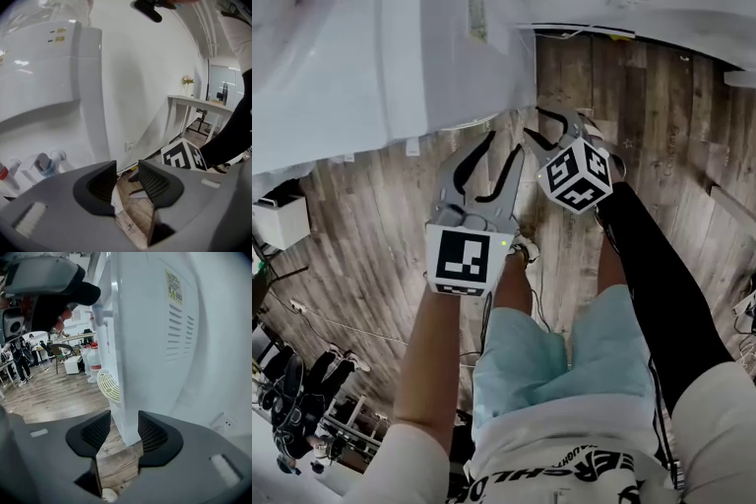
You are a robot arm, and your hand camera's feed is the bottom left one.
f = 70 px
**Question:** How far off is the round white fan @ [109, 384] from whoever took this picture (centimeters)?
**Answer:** About 23.8cm from the camera.

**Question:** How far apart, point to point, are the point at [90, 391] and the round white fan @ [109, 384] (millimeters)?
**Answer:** They're about 734mm apart.

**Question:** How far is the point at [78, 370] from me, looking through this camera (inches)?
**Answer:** About 47.5in.

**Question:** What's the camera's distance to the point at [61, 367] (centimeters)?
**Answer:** I'd estimate 159.3cm.

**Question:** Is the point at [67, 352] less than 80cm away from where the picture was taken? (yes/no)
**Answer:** No.

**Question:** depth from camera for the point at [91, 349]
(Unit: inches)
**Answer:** It's about 35.2in away.

